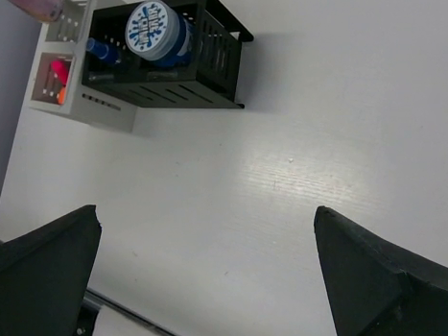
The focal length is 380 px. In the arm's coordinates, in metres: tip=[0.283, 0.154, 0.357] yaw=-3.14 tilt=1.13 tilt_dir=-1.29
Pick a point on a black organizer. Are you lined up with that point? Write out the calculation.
Black organizer: at (194, 83)
Where the gripper would land if it went straight down: (361, 229)
Offset right in the picture ≈ -0.152 m
Offset up in the picture ≈ 0.163 m
Picture right, in the arm's axes = (cos(yaw), sin(yaw)) = (cos(-3.14), sin(-3.14)) = (-1.000, -0.002)
Picture up, in the arm's axes = (-sin(yaw), cos(yaw)) = (0.002, -1.000)
Move = offset right × picture right + offset up × picture up = -0.152 × (-1.000, -0.002) + 0.163 × (0.002, -1.000) = (0.152, -0.163) m
Target = tip + move = (0.283, 0.154) + (0.152, -0.163) = (0.435, -0.009) m
Length of the move = √(0.152² + (-0.163)²) = 0.223 m
Lined up (within 0.02 m)? 0.223 ≥ 0.02, so no
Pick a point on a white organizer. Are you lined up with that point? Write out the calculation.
White organizer: at (88, 102)
Where the gripper would land if it went straight down: (361, 229)
Offset right in the picture ≈ -0.345 m
Offset up in the picture ≈ 0.180 m
Picture right, in the arm's axes = (cos(yaw), sin(yaw)) = (cos(-3.14), sin(-3.14)) = (-1.000, -0.002)
Picture up, in the arm's axes = (-sin(yaw), cos(yaw)) = (0.002, -1.000)
Move = offset right × picture right + offset up × picture up = -0.345 × (-1.000, -0.002) + 0.180 × (0.002, -1.000) = (0.345, -0.179) m
Target = tip + move = (0.283, 0.154) + (0.345, -0.179) = (0.628, -0.025) m
Length of the move = √(0.345² + (-0.179)²) = 0.389 m
Lined up (within 0.02 m)? 0.389 ≥ 0.02, so no
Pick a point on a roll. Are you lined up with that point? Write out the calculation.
Roll: at (155, 27)
Where the gripper would land if it went straight down: (361, 229)
Offset right in the picture ≈ -0.171 m
Offset up in the picture ≈ 0.214 m
Picture right, in the arm's axes = (cos(yaw), sin(yaw)) = (cos(-3.14), sin(-3.14)) = (-1.000, -0.002)
Picture up, in the arm's axes = (-sin(yaw), cos(yaw)) = (0.002, -1.000)
Move = offset right × picture right + offset up × picture up = -0.171 × (-1.000, -0.002) + 0.214 × (0.002, -1.000) = (0.171, -0.214) m
Target = tip + move = (0.283, 0.154) + (0.171, -0.214) = (0.454, -0.060) m
Length of the move = √(0.171² + (-0.214)²) = 0.274 m
Lined up (within 0.02 m)? 0.274 ≥ 0.02, so no
